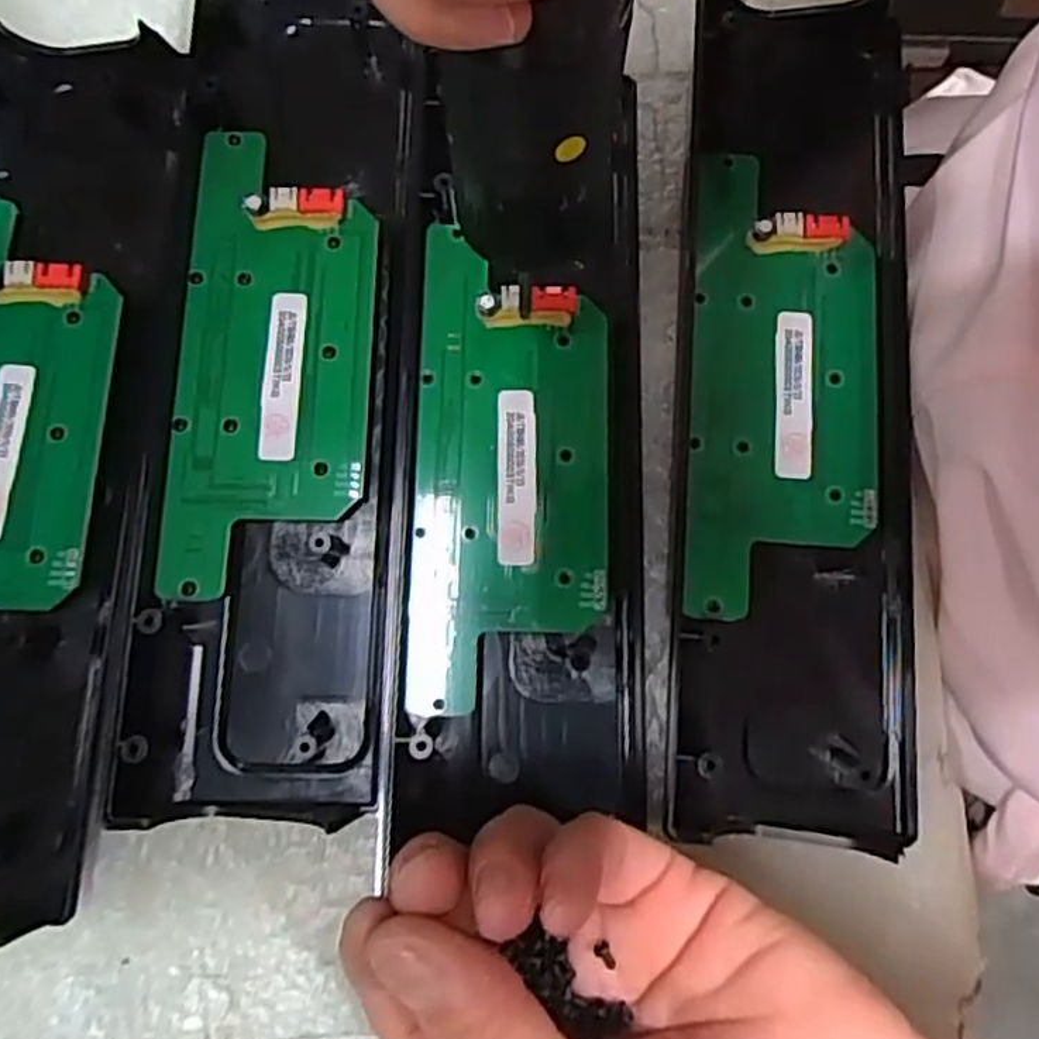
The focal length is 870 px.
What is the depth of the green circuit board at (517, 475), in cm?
24.7
